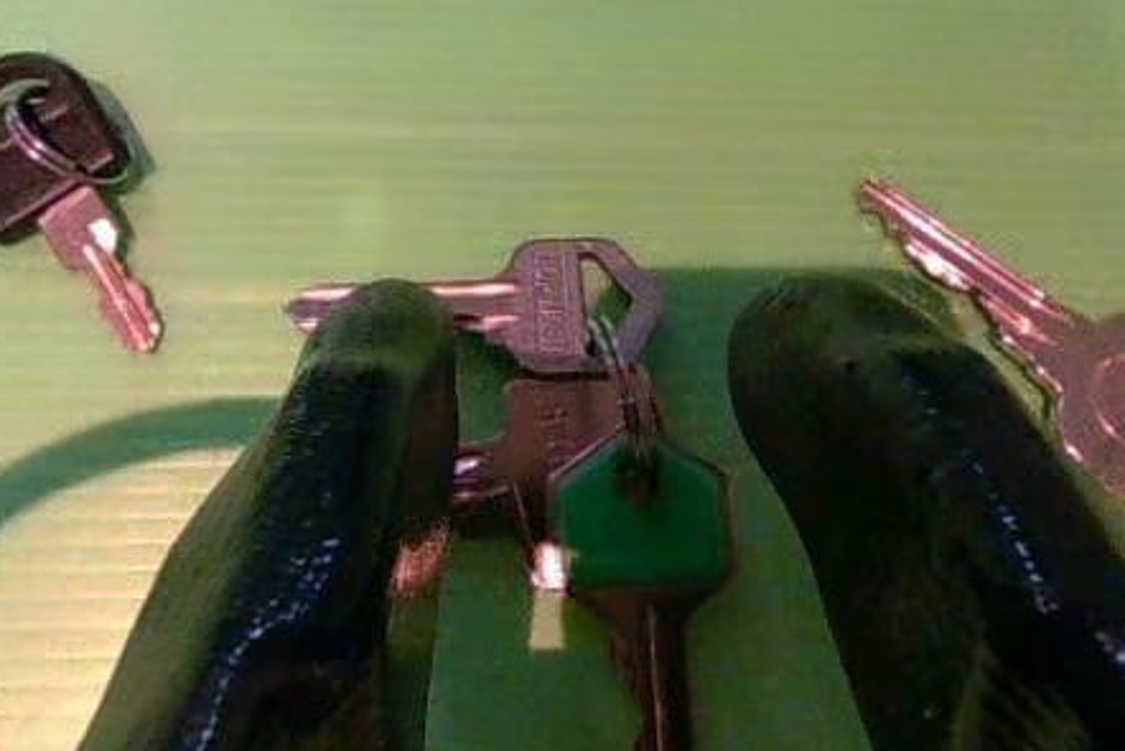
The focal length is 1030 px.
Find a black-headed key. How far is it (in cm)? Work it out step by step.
Location: (34, 146)
Edges: (20, 239), (130, 165)
Size in pixels = sqrt((130 - 20)^2 + (239 - 165)^2) = 133 px
True size: about 1.6 cm
Distance = focal length * true size / size in pixels = 1030 * 1.6 / 133 = 12.4 cm
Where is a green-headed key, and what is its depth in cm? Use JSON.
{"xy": [640, 507], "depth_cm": 11.6}
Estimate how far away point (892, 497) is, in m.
0.072
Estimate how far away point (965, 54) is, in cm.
15.2
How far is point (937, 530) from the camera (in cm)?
6.6
